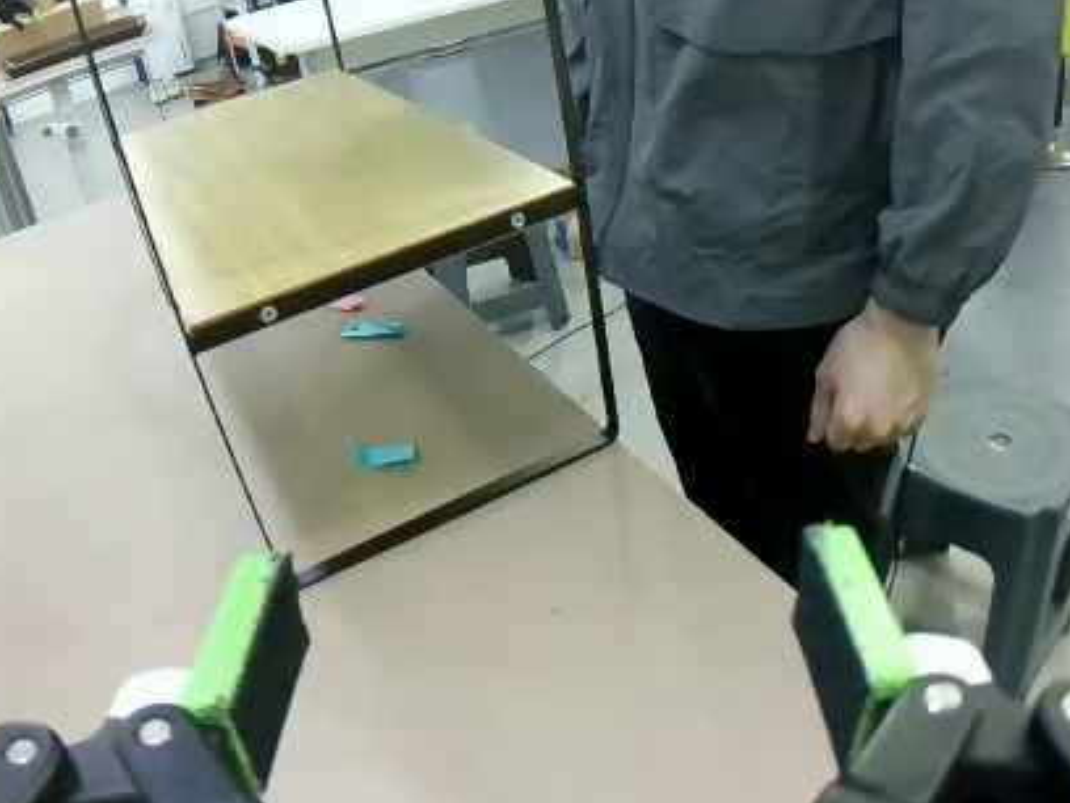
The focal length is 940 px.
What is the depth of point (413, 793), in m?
0.353
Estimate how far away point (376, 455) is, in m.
0.560
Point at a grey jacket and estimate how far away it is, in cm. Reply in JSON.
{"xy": [824, 32], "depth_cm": 53.8}
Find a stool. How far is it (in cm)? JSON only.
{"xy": [995, 478], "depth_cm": 103.1}
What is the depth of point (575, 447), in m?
0.542
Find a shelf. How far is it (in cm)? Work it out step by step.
Pixel: (339, 177)
Edges: (152, 248), (470, 131)
Size in pixels = √((470 − 152)² + (248 − 131)²) = 339 px
Real size ≈ 20.0 cm
Distance from the camera = focal length × real size ÷ size in pixels = 940 × 20.0 ÷ 339 = 55.5 cm
